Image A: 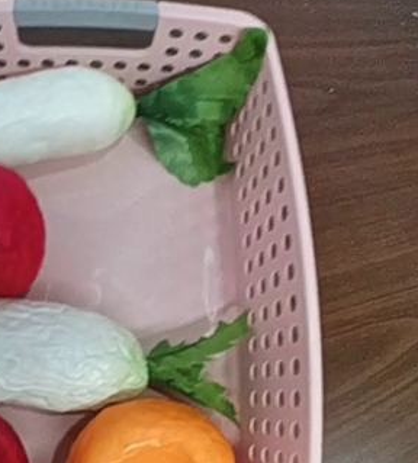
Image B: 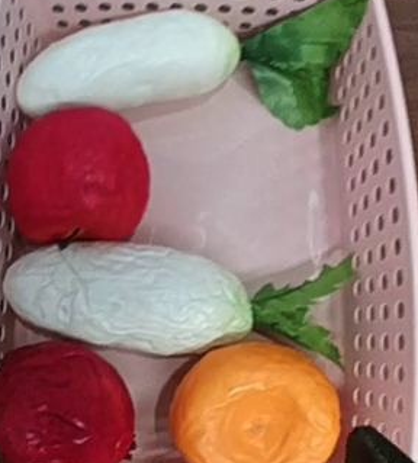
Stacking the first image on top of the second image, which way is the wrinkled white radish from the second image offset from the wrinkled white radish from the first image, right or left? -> Right.
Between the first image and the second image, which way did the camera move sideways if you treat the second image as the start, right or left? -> Right.
